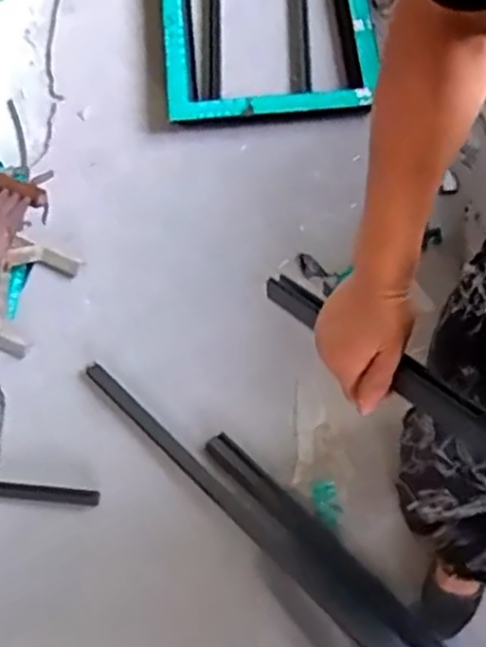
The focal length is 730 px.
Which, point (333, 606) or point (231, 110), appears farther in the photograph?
point (231, 110)

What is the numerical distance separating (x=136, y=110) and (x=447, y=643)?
4.401ft

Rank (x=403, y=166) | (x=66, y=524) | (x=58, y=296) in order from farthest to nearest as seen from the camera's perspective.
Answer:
(x=58, y=296), (x=66, y=524), (x=403, y=166)

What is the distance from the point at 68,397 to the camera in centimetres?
150.6

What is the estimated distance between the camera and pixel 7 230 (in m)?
1.34

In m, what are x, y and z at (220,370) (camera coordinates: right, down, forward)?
(-0.047, 0.099, 1.538)

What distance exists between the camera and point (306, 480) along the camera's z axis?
4.548 ft

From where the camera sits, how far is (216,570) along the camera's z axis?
1.35 metres

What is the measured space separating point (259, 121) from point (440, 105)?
1.22 m

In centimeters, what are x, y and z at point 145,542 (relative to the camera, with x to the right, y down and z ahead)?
(-18.3, 41.5, 137.8)

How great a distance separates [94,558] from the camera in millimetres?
1370

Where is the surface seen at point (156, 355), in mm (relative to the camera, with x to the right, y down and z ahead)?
(-180, 68, 1548)

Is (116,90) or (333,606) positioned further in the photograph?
(116,90)

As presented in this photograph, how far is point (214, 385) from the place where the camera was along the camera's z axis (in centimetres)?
152.6

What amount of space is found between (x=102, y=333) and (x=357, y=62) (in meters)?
0.85

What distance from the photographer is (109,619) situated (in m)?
1.31

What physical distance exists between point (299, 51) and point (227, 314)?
26.83 inches

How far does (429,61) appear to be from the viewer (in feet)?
1.59

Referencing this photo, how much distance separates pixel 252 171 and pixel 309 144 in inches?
5.76

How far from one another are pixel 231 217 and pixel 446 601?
90.0 cm

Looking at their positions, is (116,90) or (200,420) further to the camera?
(116,90)

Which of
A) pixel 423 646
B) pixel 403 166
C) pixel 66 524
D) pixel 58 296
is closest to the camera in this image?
pixel 403 166

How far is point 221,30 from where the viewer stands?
71.15 inches
